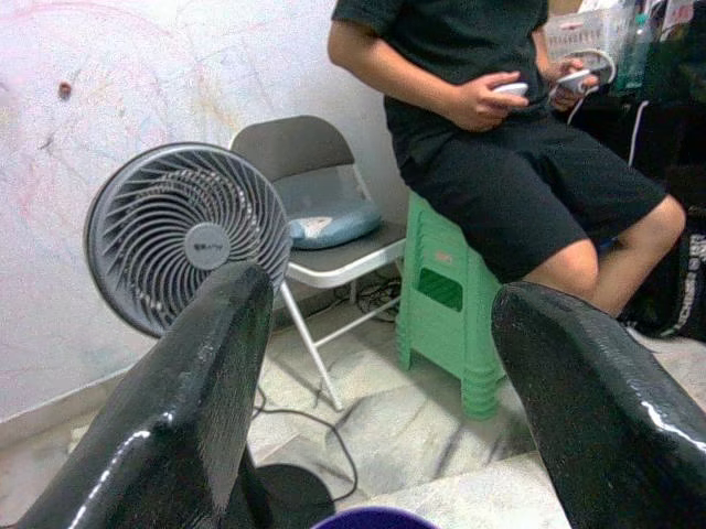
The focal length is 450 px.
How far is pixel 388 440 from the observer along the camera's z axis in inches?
41.98

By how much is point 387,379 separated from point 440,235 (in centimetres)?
45.6

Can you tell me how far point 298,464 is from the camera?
1.023 metres

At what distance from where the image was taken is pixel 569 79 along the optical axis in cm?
93.8

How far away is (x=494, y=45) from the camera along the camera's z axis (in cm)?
88.8

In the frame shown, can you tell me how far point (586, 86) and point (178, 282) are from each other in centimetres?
90.4

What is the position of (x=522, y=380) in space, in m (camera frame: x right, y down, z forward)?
(0.034, 0.024, 0.092)

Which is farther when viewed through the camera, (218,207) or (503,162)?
(503,162)

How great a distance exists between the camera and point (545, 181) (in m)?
0.924

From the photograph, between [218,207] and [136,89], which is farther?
[136,89]

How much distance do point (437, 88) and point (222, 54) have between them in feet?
2.136

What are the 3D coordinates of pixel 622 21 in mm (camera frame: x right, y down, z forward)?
(762, -699, 1268)

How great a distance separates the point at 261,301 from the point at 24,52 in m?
1.216

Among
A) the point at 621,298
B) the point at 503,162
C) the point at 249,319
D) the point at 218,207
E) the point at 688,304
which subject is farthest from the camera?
the point at 688,304

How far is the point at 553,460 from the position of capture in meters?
0.080

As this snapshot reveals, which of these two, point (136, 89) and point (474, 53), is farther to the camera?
point (136, 89)

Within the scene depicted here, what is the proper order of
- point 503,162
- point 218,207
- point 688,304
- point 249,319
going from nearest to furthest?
point 249,319, point 218,207, point 503,162, point 688,304

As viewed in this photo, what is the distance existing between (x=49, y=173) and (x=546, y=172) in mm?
1133

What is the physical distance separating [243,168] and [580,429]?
1.985 feet

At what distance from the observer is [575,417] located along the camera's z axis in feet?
0.234

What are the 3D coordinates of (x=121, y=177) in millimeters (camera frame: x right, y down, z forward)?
(-274, -102, 519)

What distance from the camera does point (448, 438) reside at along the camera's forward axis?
106.0 centimetres

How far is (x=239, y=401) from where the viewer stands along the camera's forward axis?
77mm
